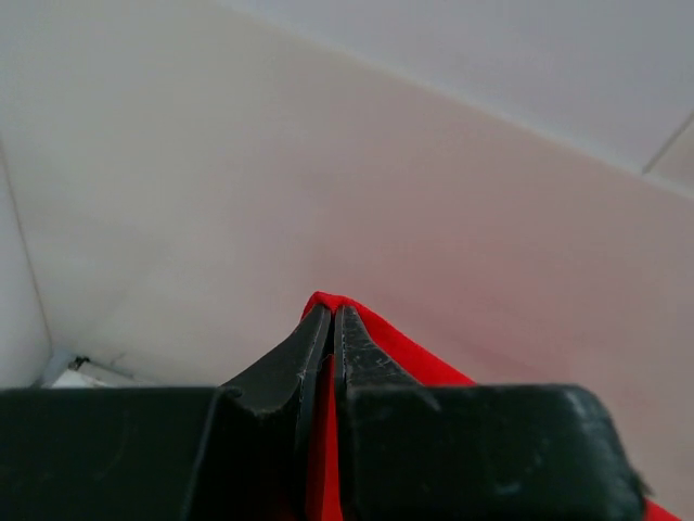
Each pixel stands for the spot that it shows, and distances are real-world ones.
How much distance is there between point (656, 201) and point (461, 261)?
0.572ft

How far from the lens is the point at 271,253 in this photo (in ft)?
1.545

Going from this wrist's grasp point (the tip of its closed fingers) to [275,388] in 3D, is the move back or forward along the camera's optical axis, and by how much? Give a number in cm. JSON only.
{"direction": "back", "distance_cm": 7.3}

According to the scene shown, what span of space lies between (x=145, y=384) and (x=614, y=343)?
0.652 meters

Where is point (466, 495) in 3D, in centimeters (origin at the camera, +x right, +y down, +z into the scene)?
(0.8, 1.6, 2.9)

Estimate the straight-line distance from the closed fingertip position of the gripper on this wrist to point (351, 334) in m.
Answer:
0.039

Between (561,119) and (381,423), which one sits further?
(561,119)

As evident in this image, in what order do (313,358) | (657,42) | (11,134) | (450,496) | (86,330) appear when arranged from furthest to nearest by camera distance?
1. (86,330)
2. (11,134)
3. (657,42)
4. (313,358)
5. (450,496)

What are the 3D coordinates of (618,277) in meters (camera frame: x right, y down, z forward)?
(0.263, 0.010, 0.412)

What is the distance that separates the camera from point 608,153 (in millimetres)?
348

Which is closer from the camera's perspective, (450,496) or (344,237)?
(450,496)

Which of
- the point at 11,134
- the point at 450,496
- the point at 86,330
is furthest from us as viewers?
the point at 86,330

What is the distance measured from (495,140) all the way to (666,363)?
12.97 inches

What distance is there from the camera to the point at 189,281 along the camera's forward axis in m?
0.523

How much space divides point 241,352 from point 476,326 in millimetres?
318

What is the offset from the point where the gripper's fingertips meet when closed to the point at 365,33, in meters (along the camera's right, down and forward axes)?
(0.018, -0.199, 0.180)

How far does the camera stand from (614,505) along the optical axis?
0.093 ft

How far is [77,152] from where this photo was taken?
43.6cm

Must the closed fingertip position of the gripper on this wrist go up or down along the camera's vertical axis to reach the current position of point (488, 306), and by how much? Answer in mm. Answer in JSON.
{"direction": "down", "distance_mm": 27}

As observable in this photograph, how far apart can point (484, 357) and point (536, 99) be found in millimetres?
299

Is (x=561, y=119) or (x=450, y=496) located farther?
(x=561, y=119)

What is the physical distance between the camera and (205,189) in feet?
1.427

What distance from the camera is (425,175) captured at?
0.385m

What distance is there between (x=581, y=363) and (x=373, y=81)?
0.386m

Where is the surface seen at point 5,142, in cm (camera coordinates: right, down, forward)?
(-36.4, -13.1, 44.5)

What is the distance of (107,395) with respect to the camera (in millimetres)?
34

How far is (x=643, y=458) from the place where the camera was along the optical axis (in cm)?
57.1
